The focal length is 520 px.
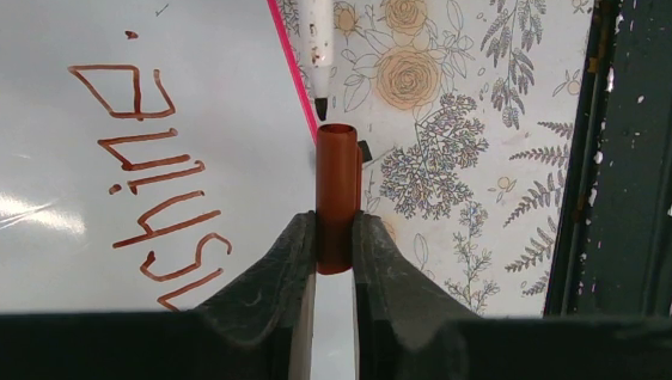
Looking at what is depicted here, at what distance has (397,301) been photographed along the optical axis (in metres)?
0.083

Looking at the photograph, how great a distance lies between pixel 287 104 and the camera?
0.294 meters

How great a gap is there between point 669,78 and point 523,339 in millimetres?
342

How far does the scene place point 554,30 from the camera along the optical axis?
12.16 inches

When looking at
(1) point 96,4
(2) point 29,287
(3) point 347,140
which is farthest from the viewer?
(1) point 96,4

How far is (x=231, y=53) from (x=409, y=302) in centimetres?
22.3

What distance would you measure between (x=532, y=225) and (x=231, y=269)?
7.53 inches

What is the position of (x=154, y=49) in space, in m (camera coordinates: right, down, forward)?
(-0.088, -0.069, 0.248)

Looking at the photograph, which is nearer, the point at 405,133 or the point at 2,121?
the point at 2,121

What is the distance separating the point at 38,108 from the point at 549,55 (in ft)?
0.915

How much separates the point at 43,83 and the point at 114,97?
0.029 m

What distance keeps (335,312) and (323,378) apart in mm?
35

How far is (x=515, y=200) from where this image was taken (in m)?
0.326

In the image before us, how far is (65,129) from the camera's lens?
0.220 metres

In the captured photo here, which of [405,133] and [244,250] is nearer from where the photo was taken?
[244,250]

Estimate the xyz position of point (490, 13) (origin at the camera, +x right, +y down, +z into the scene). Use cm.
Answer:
(9.6, -11.0, 31.1)

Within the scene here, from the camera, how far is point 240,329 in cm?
6.8

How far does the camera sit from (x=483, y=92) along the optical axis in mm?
319

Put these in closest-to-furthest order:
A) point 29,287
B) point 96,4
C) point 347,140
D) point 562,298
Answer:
point 347,140
point 29,287
point 96,4
point 562,298

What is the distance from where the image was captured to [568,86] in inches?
12.32

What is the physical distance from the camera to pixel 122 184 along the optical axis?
232mm

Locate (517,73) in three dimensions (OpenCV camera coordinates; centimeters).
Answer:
(11.3, -7.3, 31.5)

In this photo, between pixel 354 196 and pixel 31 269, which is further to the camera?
pixel 31 269
